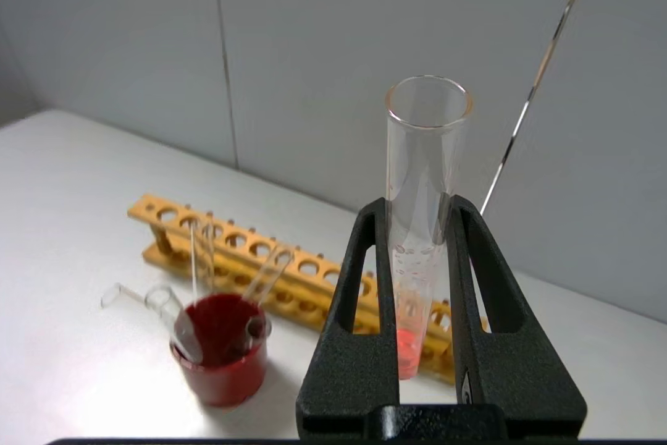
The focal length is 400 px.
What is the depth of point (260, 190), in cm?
64.3
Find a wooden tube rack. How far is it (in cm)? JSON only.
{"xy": [288, 301], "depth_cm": 48.2}
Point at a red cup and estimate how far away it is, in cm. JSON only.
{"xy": [225, 379], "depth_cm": 34.4}
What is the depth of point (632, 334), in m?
0.544
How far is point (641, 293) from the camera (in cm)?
55.0
